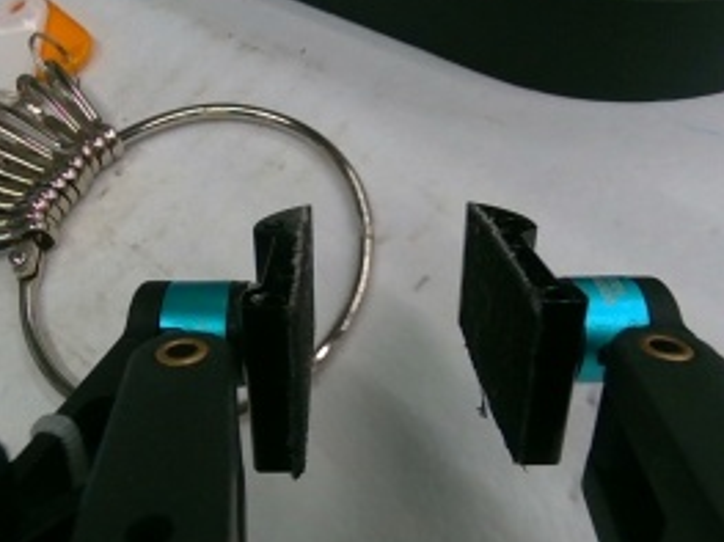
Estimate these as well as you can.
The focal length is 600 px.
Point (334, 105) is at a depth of 6 in.
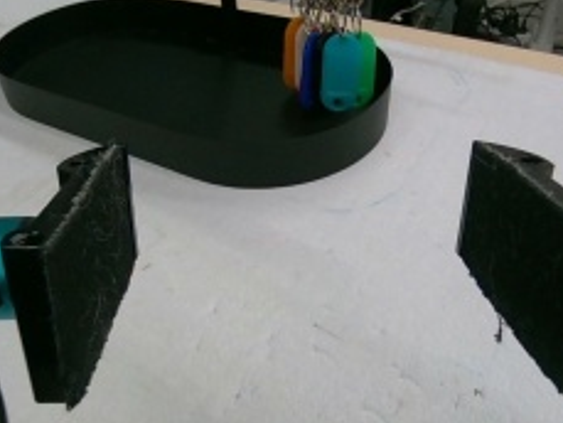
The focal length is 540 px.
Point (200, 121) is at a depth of 13 in.
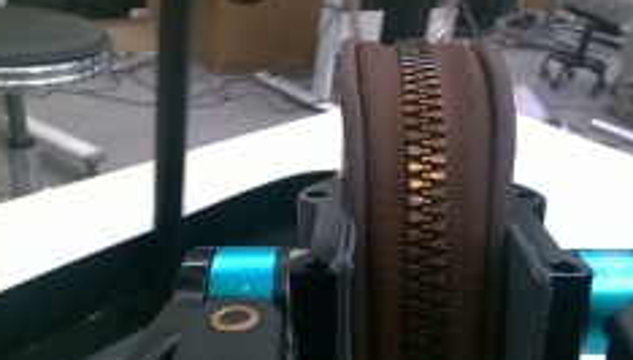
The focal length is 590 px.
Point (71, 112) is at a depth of 79 in.
